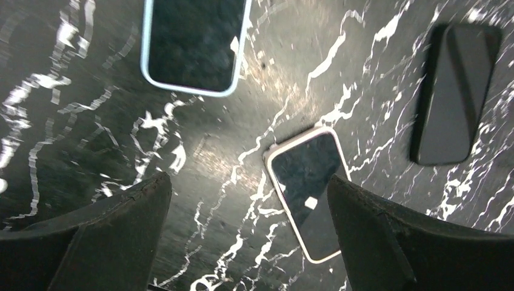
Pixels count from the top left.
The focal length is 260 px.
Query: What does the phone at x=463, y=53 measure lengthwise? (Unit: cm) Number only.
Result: 14.7
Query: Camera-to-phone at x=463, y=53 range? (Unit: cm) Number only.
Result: 26.2
